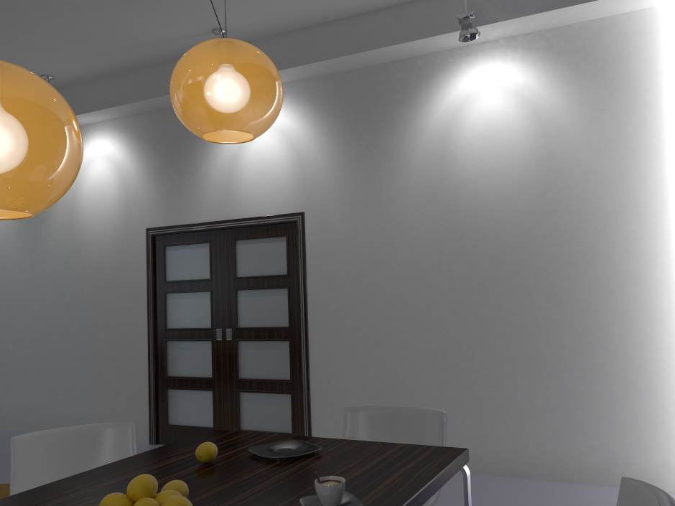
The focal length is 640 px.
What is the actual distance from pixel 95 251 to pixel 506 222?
4.13 meters

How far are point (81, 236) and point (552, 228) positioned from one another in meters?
4.65

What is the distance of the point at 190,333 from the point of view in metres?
5.91

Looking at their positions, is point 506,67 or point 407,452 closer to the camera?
point 407,452

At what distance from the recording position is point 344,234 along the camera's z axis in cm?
523

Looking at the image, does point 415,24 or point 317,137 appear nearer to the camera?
point 415,24

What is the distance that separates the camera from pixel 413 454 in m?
2.20

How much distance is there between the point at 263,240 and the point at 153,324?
144cm

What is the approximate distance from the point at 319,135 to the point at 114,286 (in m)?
2.64

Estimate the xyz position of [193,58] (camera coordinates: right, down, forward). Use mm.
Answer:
(-428, -578, 1893)

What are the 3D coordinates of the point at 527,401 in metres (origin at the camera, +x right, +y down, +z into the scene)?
(1.35, 1.06, 4.52)

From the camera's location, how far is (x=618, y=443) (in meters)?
4.24

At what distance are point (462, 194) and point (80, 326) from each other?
415cm

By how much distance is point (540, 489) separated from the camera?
4.25 metres

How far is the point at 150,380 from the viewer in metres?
6.07

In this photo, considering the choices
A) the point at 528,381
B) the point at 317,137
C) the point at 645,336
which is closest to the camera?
the point at 645,336

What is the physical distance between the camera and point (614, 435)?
4.26 metres

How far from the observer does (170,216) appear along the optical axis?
6059 millimetres

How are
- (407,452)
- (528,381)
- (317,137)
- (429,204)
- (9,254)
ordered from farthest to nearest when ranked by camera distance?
(9,254), (317,137), (429,204), (528,381), (407,452)

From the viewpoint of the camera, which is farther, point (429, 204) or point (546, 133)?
point (429, 204)

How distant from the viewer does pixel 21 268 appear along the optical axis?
697 cm

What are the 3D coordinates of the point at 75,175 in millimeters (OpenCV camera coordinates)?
(-543, -160, 1319)

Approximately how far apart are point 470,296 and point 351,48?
2115 mm
